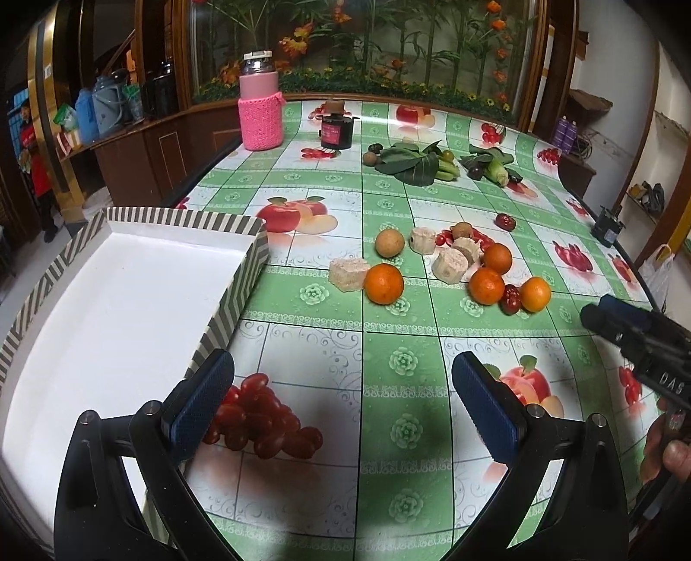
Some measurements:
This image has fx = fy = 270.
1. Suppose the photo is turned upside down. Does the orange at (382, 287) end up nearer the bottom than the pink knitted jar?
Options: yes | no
no
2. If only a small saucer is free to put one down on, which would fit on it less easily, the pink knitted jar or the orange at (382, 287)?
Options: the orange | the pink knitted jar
the pink knitted jar
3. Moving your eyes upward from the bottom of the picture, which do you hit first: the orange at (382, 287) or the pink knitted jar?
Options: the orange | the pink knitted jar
the orange
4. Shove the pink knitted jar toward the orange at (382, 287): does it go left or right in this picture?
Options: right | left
right
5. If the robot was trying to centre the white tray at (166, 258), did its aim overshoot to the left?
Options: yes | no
no
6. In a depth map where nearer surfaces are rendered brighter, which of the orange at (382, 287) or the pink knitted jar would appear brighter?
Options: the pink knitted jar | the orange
the orange
